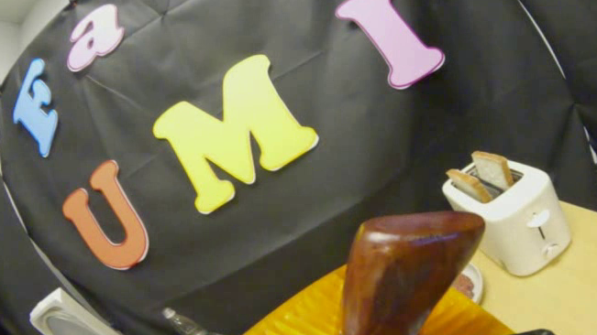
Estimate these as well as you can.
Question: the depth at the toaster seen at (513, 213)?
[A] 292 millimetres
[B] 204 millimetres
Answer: [A]

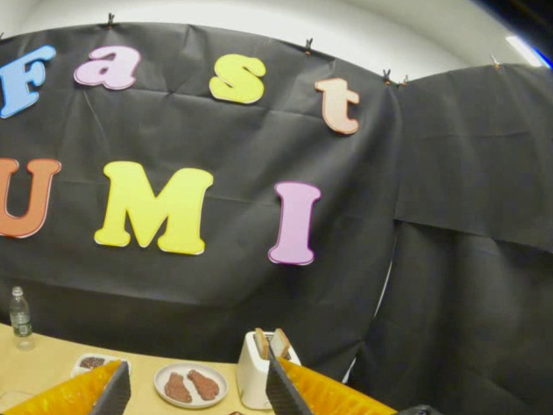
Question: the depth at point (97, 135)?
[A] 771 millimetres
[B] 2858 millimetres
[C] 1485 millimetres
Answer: [A]

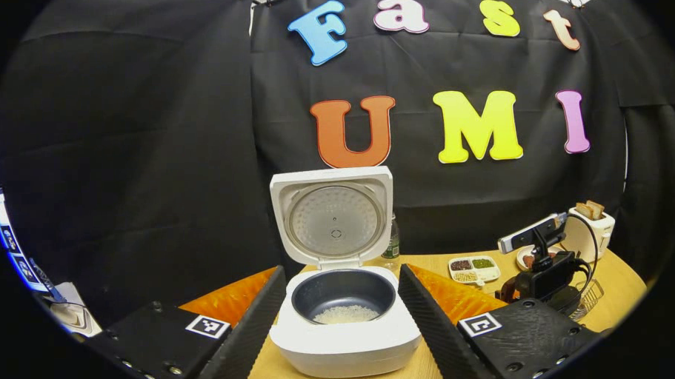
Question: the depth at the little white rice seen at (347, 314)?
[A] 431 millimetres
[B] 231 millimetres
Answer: [A]

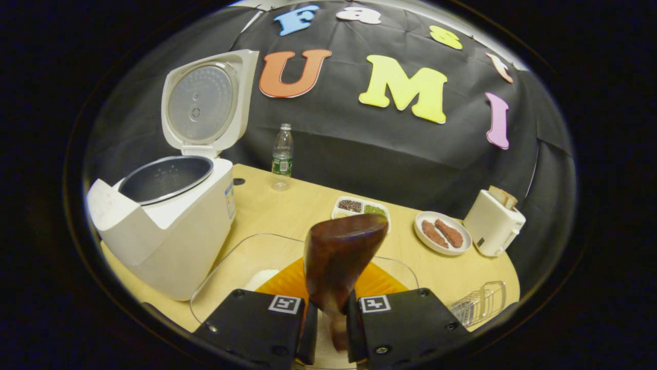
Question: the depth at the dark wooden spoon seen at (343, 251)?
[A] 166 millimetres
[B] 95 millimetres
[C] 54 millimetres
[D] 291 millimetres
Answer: [C]

